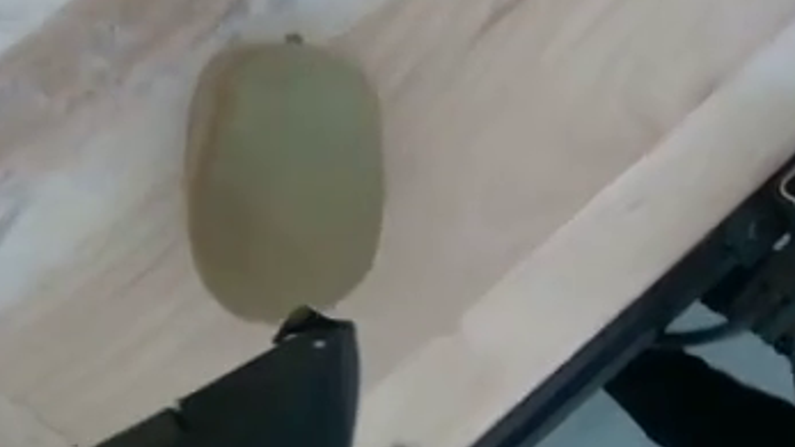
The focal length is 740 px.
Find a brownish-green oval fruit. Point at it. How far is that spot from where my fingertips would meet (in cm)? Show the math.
Where the fingertips would meet: pixel (574, 336), depth ~ 11.0 cm
Brownish-green oval fruit: pixel (282, 154), depth ~ 16.5 cm
Forward = object depth - fingertip depth = 16.5 - 11.0 = 5.5 cm
Right of the fingertips ~ -5.9 cm
Down from the fingertips ~ -3.1 cm
Straight-line distance = sqrt(forward**2 + right**2 + down**2) = sqrt(5.5**2 + (-5.9)**2 + (-3.1)**2) = 8.6 cm
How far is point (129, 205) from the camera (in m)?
0.20
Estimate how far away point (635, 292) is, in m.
0.27
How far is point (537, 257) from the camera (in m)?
0.25
